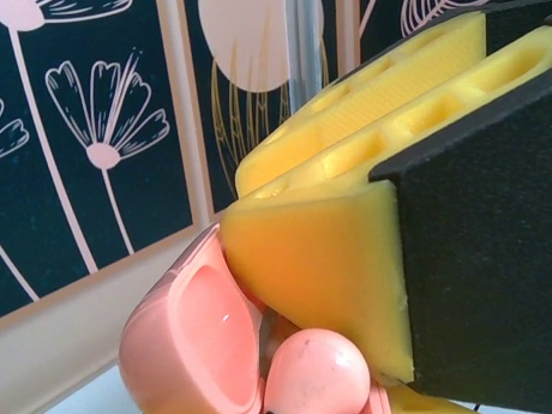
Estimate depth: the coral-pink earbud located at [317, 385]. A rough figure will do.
approximately 0.06 metres

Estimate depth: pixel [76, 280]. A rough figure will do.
approximately 0.58 metres

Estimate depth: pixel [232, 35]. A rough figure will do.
approximately 0.71 metres

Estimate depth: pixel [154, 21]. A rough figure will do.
approximately 0.61 metres

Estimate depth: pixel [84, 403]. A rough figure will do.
approximately 0.54 metres

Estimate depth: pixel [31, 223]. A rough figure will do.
approximately 0.53 metres

